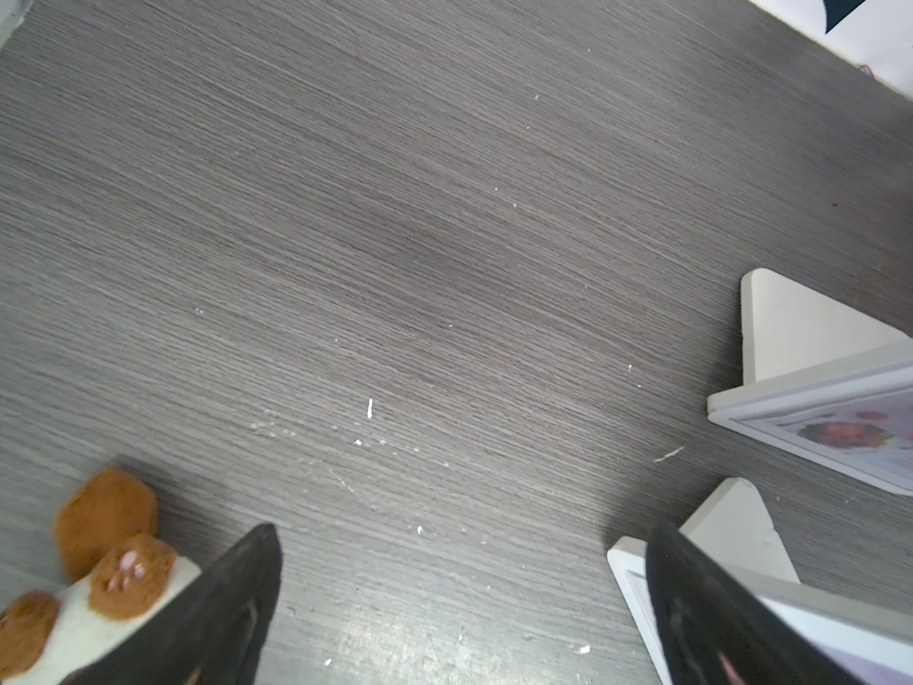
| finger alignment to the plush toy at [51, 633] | 6.1 inches to the left, 2.9 inches down |
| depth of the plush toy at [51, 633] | 5.7 inches |
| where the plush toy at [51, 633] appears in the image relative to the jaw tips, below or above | below |
